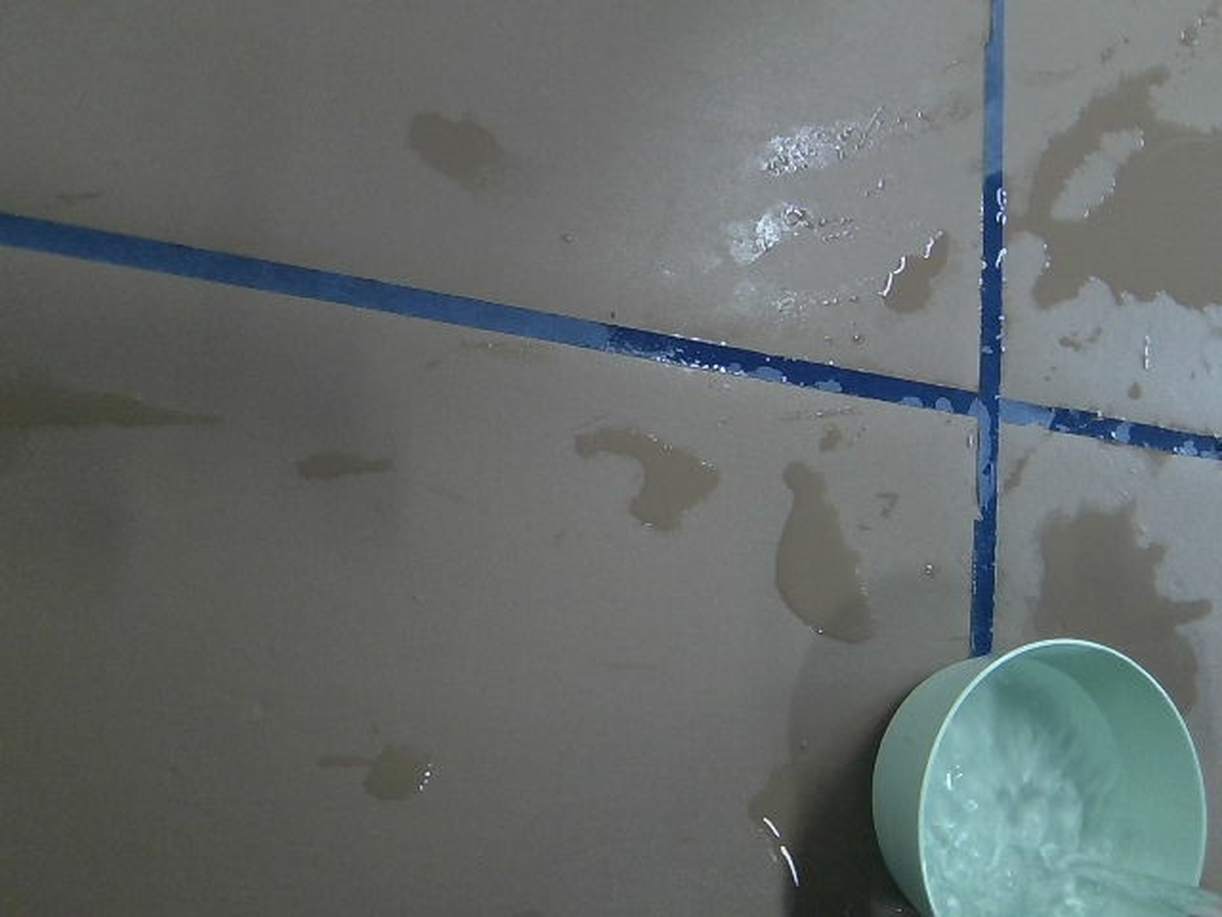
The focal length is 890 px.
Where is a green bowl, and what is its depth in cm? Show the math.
Position in the image: (1117, 734)
Edges: (873, 793), (1193, 754)
Apparent size = sqrt((1193 - 873)^2 + (793 - 754)^2) = 322 px
True size ≈ 11.7 cm
Depth = focal length * true size / apparent size = 890 * 11.7 / 322 = 32.3 cm
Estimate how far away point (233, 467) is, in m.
0.270
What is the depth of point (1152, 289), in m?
0.387
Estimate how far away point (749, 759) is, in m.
0.311
